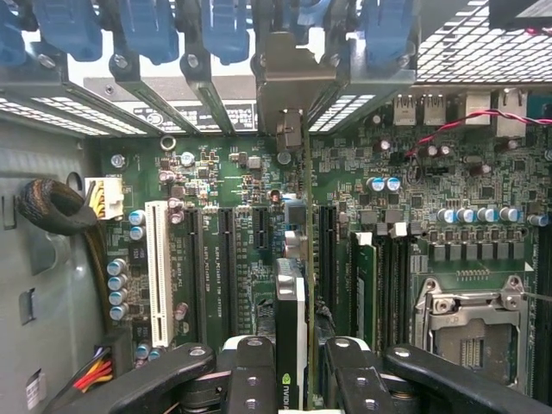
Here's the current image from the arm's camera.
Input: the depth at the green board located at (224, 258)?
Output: 20.8 cm
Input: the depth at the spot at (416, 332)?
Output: 21.6 cm
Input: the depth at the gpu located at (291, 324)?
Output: 12.5 cm
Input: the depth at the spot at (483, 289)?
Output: 21.9 cm
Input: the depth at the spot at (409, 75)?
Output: 10.0 cm
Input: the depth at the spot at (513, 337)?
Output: 22.1 cm
